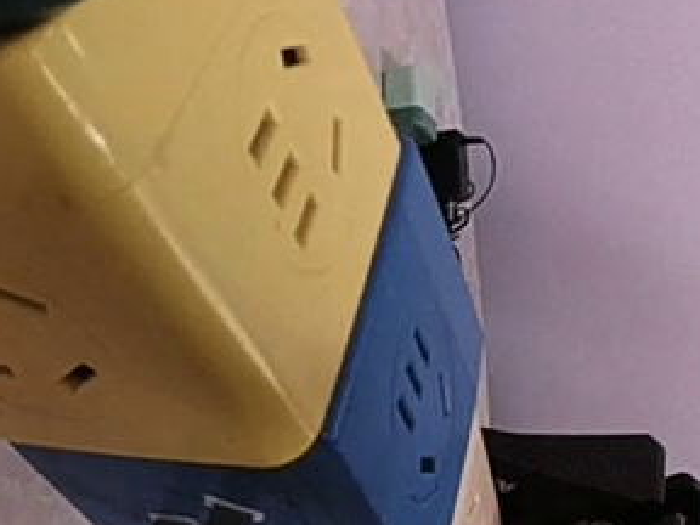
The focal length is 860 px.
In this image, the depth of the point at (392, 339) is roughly five inches.
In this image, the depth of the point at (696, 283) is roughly thirty inches.
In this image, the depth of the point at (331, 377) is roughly four inches.
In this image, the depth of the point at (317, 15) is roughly four inches.
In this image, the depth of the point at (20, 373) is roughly four inches.
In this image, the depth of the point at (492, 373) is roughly thirty-three inches.
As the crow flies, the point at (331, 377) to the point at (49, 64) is two inches.
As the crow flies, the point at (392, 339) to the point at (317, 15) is two inches.
